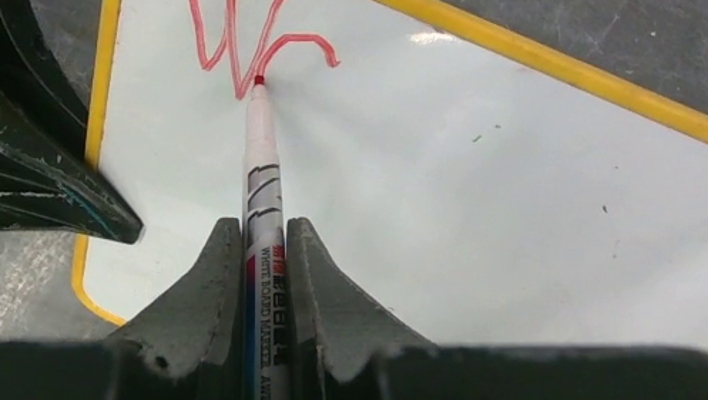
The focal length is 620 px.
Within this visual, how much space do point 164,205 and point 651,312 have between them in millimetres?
177

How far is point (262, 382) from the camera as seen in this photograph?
92 millimetres

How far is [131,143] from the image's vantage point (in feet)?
0.698

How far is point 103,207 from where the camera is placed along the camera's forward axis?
0.224 m

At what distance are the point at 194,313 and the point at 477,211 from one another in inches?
5.39

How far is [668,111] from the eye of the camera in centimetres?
17.2

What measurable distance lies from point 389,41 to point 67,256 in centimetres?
22.4

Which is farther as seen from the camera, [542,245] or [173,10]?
[542,245]

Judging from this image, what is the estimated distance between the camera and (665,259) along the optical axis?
207mm

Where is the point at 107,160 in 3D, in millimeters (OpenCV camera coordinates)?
(-93, -15, 221)

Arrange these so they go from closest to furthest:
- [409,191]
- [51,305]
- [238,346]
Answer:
[238,346]
[409,191]
[51,305]

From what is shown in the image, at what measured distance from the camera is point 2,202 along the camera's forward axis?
0.215 metres

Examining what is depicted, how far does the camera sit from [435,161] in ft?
0.644

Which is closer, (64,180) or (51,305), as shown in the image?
(64,180)

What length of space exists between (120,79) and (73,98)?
0.114 ft

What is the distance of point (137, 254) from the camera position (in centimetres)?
25.6

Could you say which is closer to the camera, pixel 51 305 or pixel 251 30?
pixel 251 30

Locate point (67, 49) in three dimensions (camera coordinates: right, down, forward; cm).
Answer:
(-15.5, -8.2, 31.2)

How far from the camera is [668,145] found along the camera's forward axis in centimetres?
17.9

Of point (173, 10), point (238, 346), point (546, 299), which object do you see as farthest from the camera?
point (546, 299)

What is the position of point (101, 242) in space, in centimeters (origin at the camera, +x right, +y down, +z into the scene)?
(-10.9, 1.9, 25.6)

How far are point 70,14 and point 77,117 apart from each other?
0.131 m

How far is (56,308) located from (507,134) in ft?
0.806
